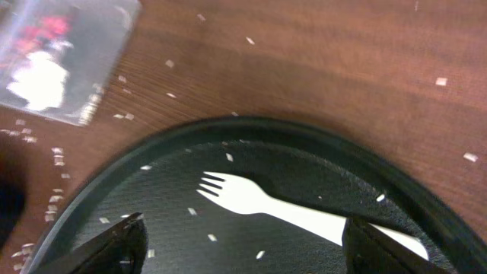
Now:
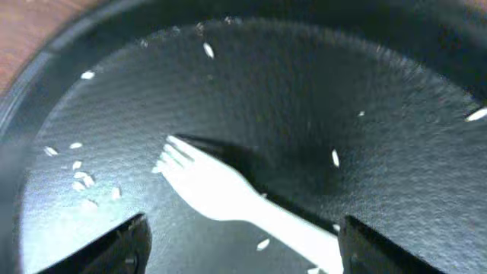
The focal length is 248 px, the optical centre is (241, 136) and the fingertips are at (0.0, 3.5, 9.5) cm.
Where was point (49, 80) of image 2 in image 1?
[126, 168]
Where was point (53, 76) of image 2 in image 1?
[129, 166]
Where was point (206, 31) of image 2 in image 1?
[228, 146]
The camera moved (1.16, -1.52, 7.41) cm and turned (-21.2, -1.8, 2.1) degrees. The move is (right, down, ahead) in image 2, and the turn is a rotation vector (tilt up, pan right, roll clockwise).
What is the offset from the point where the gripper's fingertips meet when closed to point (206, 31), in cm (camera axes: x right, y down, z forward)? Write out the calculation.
In image 1: (228, 146)
Lens distortion: small
With the camera's turn undone = (228, 146) rotated by (21.2, 1.8, -2.1) degrees = (234, 52)
Disparity in x = 234 - 206 = 28 px
Pixels from centre = 234 - 241 = -7 px
Depth = (focal length * move right - pixels from centre * move ahead) / disparity = (248 * 1.16 - (-7) * 7.41) / 28 = (287.68 - (-51.87)) / 28 = 339.55 / 28 = 12.1 cm
Right of the camera = (x - centre x) * depth / focal length = (206 - 241) * 12.1 / 248 = -1.7 cm
Down from the camera = (y - centre y) * depth / focal length = (31 - 136) * 12.1 / 248 = -5.1 cm
From the fingertips = (right, down, depth) - fingertips = (-1.7, -5.1, 12.1) - (0.0, 3.5, 9.5) = (-1.7, -8.6, 2.6) cm
Between the fingers? no
